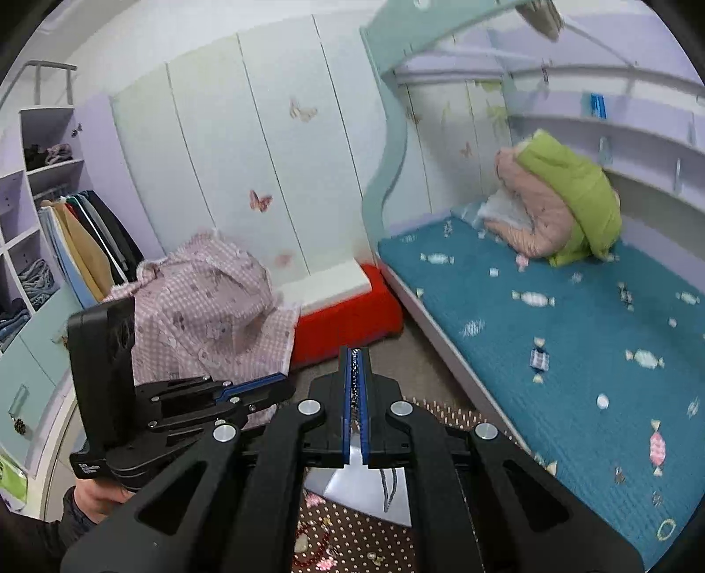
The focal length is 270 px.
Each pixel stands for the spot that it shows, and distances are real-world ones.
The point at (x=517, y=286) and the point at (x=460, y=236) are 51.6 cm apart.
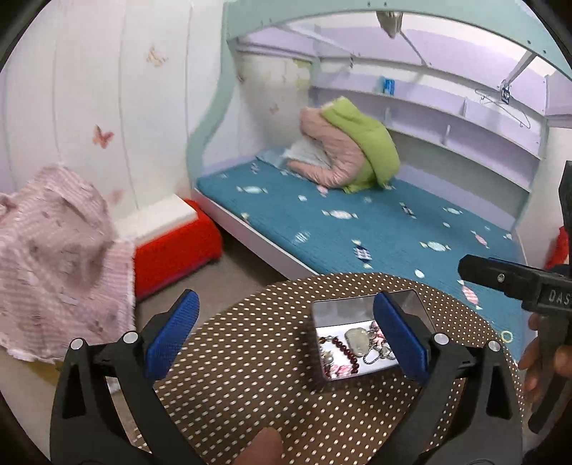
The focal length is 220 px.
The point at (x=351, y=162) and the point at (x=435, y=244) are 64.2 cm apart.
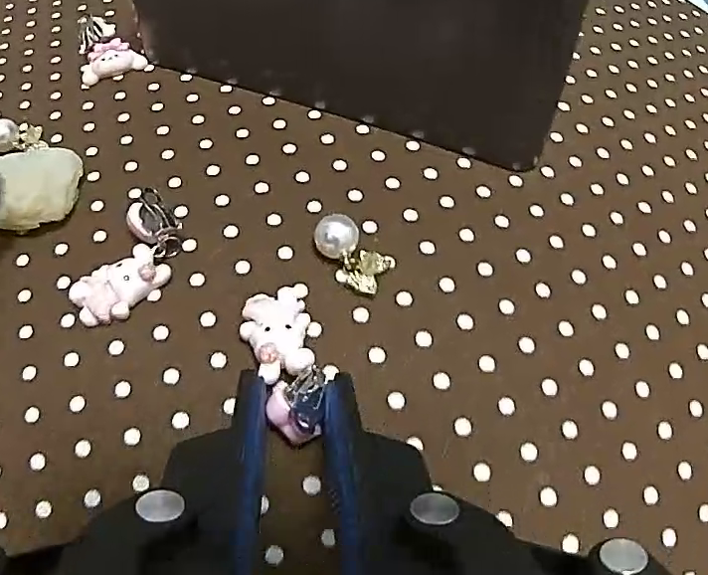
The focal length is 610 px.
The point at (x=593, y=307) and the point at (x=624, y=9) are 16.5 cm apart.
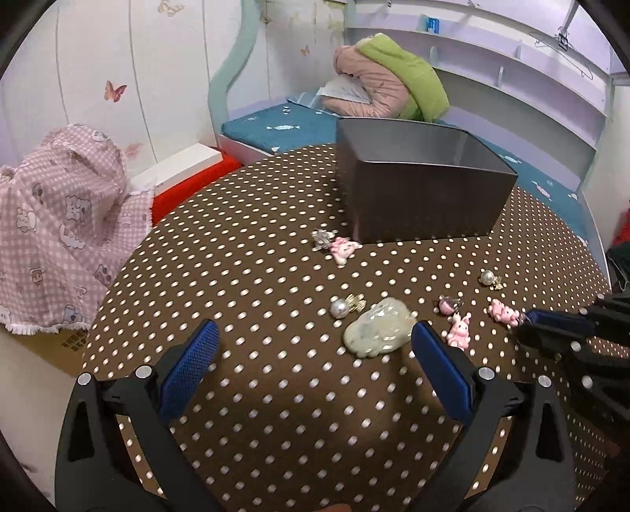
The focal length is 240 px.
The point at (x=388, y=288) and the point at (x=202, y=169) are 110.5 cm apart.
